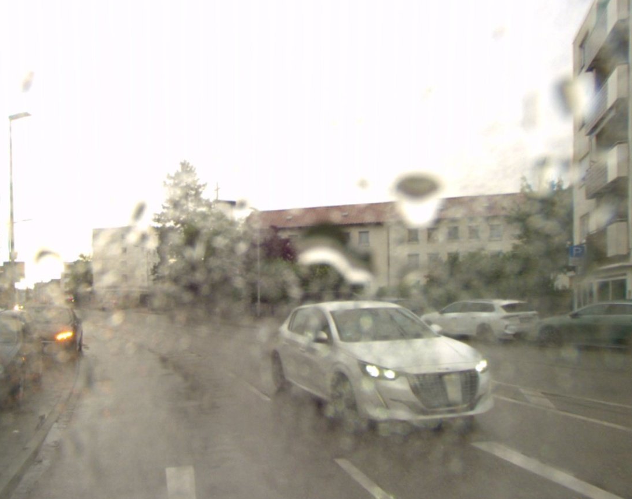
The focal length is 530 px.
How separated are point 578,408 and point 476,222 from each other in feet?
163

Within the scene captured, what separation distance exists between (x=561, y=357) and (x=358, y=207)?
47.3 m

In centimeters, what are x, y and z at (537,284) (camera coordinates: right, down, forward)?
(1309, 235, 3540)

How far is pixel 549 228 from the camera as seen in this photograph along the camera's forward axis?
35734 mm

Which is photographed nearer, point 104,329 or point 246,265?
point 104,329

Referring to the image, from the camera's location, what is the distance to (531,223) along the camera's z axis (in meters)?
36.6

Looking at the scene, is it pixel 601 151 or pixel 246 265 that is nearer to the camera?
pixel 601 151

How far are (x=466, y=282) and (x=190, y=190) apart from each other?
3200cm

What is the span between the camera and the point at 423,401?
594cm

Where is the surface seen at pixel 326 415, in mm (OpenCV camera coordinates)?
(96, 2254, 7100)

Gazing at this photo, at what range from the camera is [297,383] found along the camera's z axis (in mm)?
7720

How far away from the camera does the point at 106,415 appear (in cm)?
735

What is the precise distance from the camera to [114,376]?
1090 cm

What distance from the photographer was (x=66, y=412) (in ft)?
24.6

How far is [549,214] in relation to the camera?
3554 cm

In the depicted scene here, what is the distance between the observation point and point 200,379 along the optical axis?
10391 millimetres

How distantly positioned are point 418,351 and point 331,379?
1.19 metres

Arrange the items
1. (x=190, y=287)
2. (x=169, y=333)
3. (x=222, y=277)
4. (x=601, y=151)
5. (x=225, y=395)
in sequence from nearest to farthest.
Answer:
(x=225, y=395), (x=169, y=333), (x=601, y=151), (x=222, y=277), (x=190, y=287)

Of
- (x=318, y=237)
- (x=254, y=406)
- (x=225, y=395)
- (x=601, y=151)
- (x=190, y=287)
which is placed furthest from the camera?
(x=318, y=237)

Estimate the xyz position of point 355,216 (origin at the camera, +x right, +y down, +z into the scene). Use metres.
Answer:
(3.61, -3.33, 59.11)

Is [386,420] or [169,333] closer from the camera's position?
[386,420]

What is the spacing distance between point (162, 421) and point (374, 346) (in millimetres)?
3056

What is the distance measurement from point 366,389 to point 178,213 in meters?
54.1
